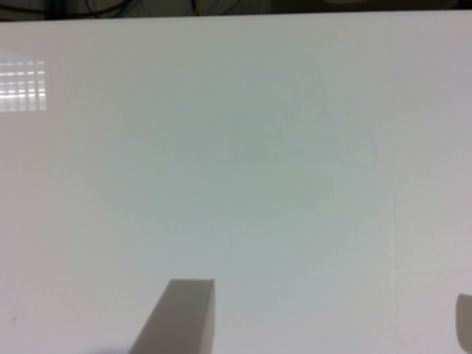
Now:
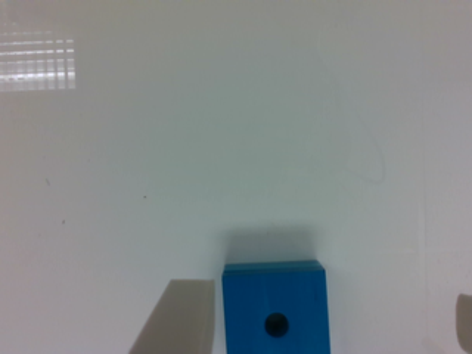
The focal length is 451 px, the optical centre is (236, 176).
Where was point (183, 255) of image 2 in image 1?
[155, 277]
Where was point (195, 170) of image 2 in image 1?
[166, 192]
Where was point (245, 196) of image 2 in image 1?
[217, 218]
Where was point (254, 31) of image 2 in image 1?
[225, 54]
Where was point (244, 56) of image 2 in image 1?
[215, 79]
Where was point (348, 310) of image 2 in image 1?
[319, 331]
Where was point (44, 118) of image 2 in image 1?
[16, 140]
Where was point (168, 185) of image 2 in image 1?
[140, 206]
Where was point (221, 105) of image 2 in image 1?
[193, 127]
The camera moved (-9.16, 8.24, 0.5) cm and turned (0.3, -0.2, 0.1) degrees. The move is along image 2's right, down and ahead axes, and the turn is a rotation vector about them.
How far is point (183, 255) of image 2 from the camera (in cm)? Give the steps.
Same point in image 1: (155, 277)
Lens distortion: small
With the camera's turn undone = (155, 277) rotated by (-0.3, 0.2, -0.1) degrees = (157, 280)
Parallax in x = 157 - 183 = -26 px
Pixels from centre = 157 - 236 = -79 px
Depth = (focal length * move right - pixels from centre * move ahead) / parallax = (451 * (-9.16) - (-79) * 0.5) / (-26) = (-4131.16 - (-39.5)) / (-26) = -4091.66 / (-26) = 157.4 cm
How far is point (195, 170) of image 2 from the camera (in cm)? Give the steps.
Same point in image 1: (166, 192)
Lens distortion: small
With the camera's turn undone = (166, 192) rotated by (-0.3, 0.2, -0.1) degrees = (168, 194)
Parallax in x = 168 - 195 = -27 px
Pixels from centre = 168 - 236 = -68 px
Depth = (focal length * move right - pixels from centre * move ahead) / parallax = (451 * (-9.16) - (-68) * 0.5) / (-27) = (-4131.16 - (-34)) / (-27) = -4097.16 / (-27) = 151.7 cm
